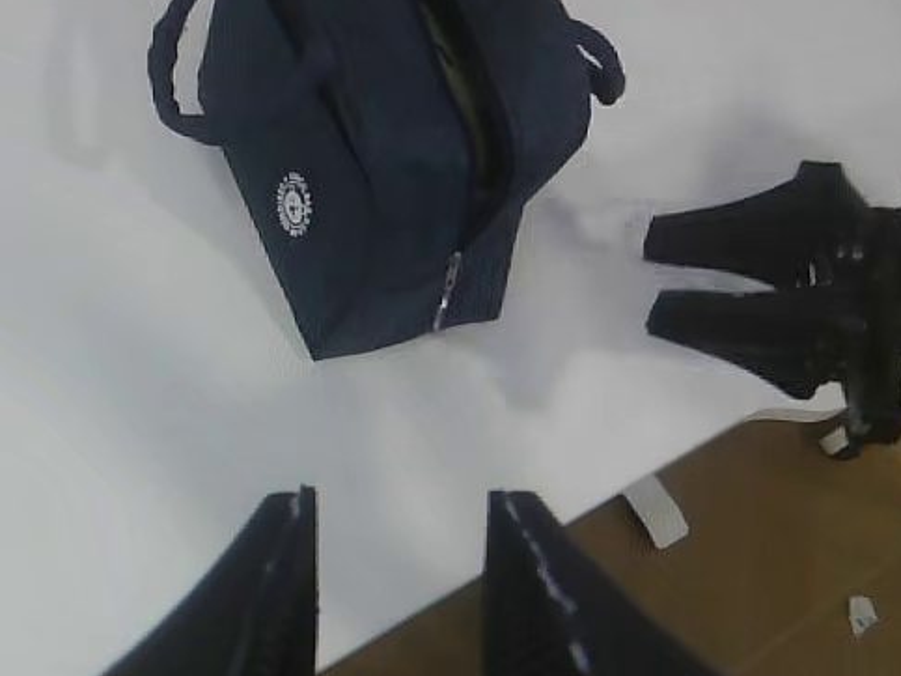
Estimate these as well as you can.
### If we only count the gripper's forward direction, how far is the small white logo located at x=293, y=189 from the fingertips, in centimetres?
37.5 cm

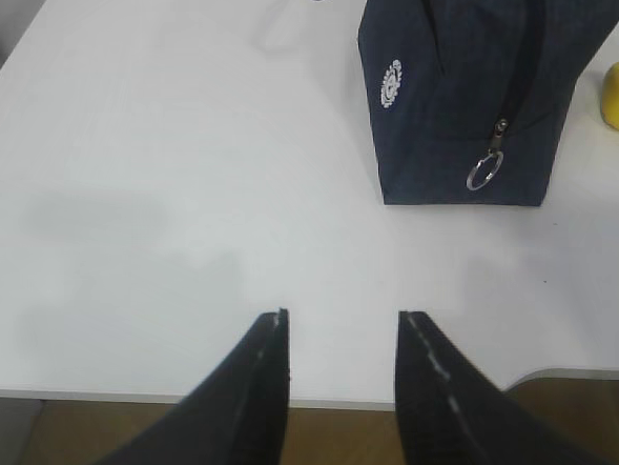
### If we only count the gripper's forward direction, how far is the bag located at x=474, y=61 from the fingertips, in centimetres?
23.7 cm

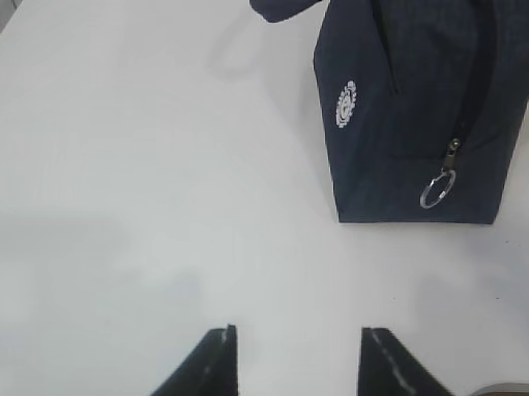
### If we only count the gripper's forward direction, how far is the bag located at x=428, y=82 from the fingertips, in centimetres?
23.8 cm

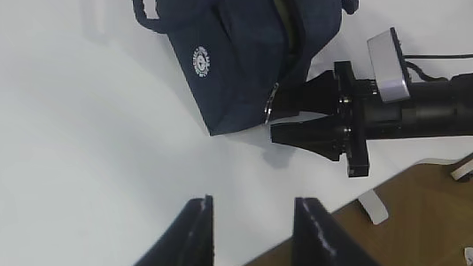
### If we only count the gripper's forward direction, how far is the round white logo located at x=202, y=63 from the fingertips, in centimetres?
37.8 cm

